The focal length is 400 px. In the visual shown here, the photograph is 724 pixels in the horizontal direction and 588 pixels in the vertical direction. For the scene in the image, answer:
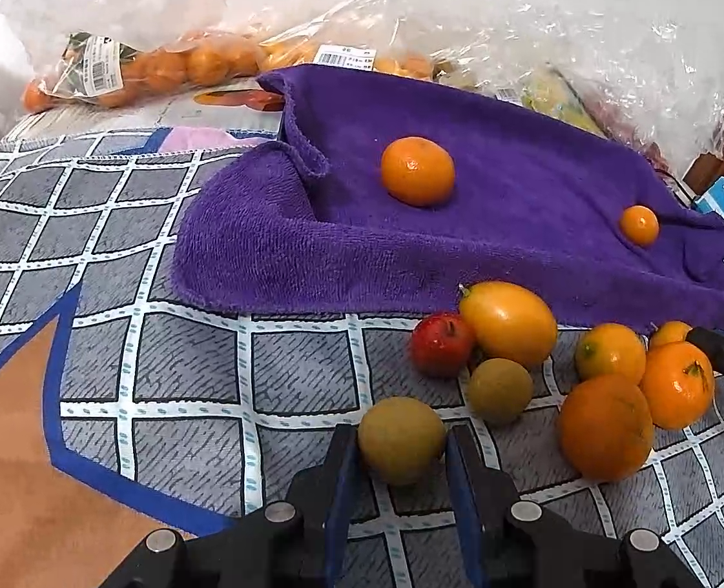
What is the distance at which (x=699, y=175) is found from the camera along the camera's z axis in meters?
0.506

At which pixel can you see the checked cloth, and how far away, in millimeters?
(150, 340), 125 millimeters

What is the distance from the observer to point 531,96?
331 millimetres

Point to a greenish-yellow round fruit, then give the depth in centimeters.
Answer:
[401,440], 10.5 centimeters

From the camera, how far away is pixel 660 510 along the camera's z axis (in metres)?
0.116

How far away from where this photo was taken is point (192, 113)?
0.850 feet

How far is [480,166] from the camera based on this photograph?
0.266m

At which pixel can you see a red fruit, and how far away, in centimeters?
(442, 345), 13.8 centimeters

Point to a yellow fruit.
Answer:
[508,321]

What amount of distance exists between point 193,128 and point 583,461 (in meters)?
0.291

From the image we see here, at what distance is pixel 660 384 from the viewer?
139 millimetres

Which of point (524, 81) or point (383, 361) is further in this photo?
point (524, 81)

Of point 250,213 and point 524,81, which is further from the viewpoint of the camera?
point 524,81

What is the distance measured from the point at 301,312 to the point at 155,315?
0.056m

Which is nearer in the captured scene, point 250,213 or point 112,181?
point 250,213

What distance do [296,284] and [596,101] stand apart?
37.9 centimetres

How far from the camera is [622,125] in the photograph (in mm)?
329

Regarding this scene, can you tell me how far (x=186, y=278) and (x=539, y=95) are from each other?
362 millimetres

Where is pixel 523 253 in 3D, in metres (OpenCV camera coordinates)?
(0.065, -0.017, 0.152)

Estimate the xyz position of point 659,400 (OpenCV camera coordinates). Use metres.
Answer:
(0.134, 0.045, 0.139)

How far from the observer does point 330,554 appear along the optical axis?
0.064 meters

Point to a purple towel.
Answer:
[473, 235]
